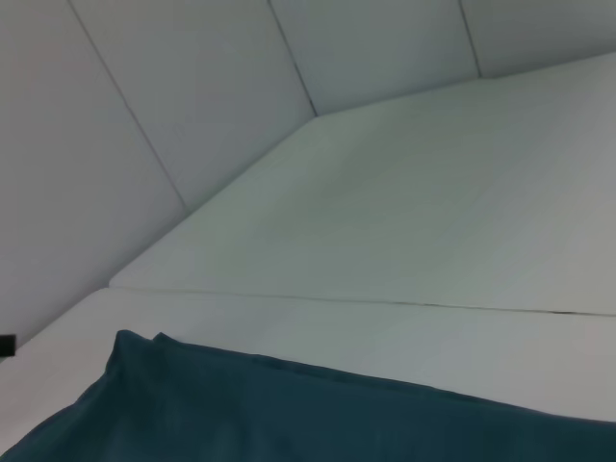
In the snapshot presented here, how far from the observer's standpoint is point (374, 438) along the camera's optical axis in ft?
1.293

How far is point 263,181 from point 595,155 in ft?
1.918

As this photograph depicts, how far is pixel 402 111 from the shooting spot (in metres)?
1.055

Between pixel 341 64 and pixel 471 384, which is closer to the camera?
pixel 471 384

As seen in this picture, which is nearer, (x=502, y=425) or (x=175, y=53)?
(x=502, y=425)

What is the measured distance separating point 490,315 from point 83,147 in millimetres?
723

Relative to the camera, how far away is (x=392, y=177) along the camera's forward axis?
800mm

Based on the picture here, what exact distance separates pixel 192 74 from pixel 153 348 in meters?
0.620

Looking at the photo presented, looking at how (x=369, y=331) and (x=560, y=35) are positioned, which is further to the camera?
(x=560, y=35)

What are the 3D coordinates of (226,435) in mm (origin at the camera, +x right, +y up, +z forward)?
(-68, -160, 464)

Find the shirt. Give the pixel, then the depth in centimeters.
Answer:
(288, 414), 45.4 centimeters

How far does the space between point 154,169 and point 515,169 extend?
62.6 centimetres

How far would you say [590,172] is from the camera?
58.8 cm

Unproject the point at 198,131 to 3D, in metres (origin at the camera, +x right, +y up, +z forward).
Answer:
(-0.214, 0.192, 1.095)

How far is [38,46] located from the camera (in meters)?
0.881

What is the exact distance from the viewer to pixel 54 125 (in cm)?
90.4

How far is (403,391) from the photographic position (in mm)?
423

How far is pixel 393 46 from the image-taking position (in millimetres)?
1078
